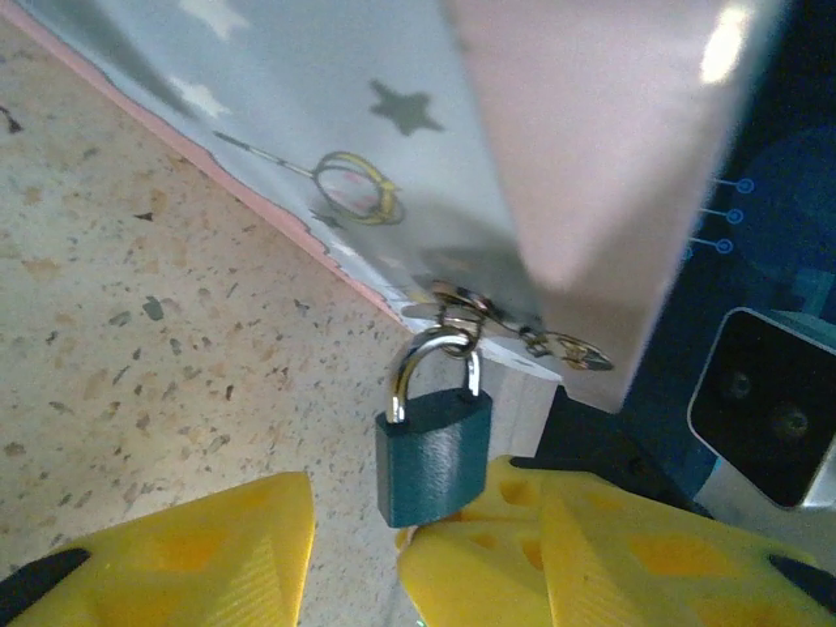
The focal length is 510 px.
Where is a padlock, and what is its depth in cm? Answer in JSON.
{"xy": [431, 436], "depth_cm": 9.7}
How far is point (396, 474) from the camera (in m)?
0.10
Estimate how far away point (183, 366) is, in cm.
9.6
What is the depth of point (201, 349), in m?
0.10
